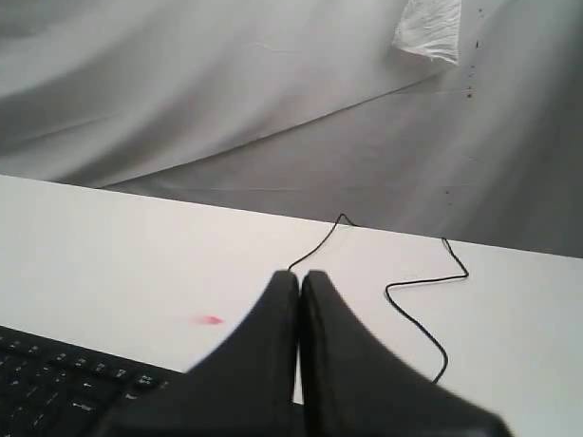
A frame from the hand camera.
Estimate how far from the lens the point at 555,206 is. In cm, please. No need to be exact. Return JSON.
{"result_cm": 121}
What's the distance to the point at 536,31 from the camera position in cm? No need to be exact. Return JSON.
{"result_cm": 106}
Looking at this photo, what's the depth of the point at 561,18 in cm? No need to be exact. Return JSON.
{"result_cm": 105}
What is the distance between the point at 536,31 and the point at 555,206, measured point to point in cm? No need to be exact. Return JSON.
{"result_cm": 44}
